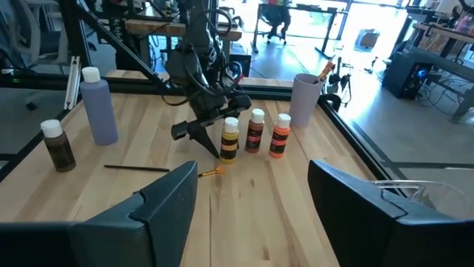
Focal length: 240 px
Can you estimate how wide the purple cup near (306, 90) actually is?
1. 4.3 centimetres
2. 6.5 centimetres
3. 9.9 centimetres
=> 2.
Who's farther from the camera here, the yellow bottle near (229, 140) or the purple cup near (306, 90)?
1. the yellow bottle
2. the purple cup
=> 2.
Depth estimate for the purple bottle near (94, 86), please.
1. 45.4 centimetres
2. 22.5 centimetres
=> 1.
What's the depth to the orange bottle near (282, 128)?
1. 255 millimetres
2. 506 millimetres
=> 2.
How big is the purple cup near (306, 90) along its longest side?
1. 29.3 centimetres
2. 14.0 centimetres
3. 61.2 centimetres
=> 2.
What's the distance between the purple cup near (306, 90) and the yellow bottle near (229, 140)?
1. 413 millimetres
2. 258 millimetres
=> 2.
